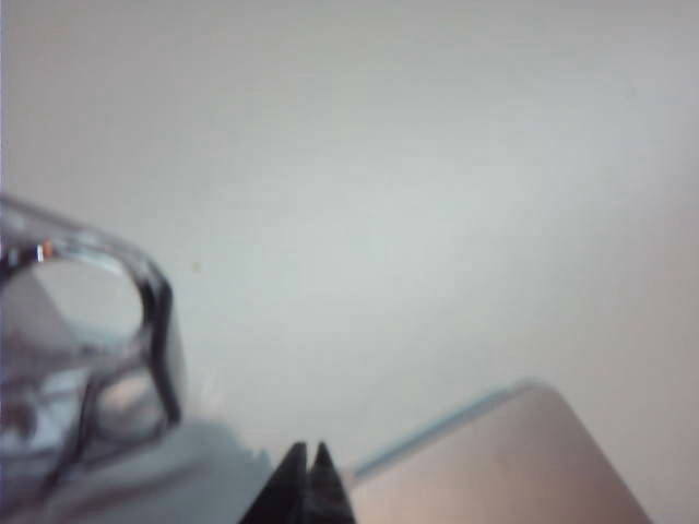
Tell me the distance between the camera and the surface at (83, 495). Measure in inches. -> ~6.0 inches
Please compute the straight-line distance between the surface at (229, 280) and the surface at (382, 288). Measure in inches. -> ~2.5 inches
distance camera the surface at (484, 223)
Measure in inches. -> ~9.3 inches
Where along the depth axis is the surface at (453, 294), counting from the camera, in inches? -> ~8.4 inches
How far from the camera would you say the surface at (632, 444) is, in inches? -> ~7.5 inches
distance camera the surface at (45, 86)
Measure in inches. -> ~9.3 inches
